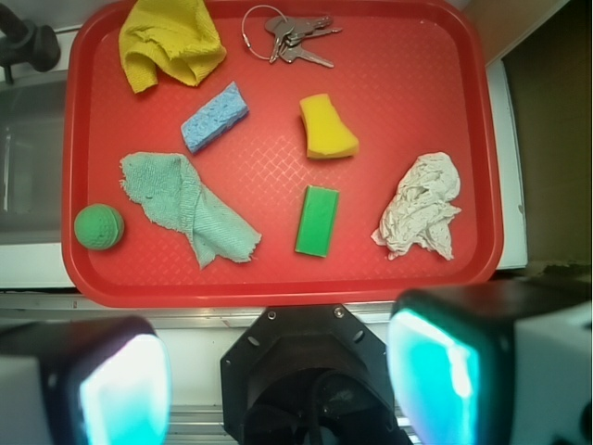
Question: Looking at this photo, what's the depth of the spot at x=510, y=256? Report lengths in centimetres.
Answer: 29

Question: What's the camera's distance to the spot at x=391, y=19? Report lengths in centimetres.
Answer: 30

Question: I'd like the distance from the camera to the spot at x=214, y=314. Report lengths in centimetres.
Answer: 28

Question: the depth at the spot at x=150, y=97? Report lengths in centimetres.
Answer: 29

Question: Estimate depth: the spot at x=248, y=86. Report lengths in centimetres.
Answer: 29

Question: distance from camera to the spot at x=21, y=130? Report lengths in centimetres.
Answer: 29

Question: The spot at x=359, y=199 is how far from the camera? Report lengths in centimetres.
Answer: 29

